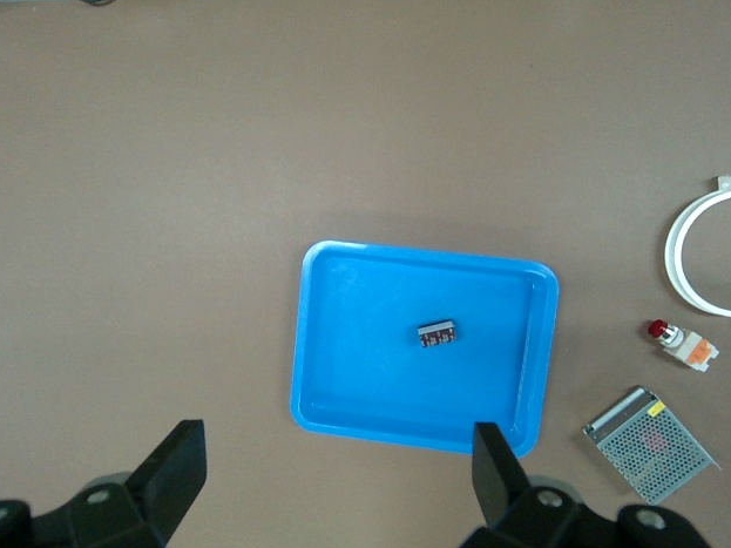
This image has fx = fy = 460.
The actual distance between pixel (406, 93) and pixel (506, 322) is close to 13.1 in.
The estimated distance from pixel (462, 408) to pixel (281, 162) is 16.6 in.
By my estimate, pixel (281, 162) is 24.5 in from the camera.
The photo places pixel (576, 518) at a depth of 3.9 in.
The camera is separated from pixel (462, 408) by 24.6 in.
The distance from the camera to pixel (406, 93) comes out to 23.7 in.
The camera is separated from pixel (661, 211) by 23.1 in.
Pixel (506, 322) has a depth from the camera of 24.1 in.
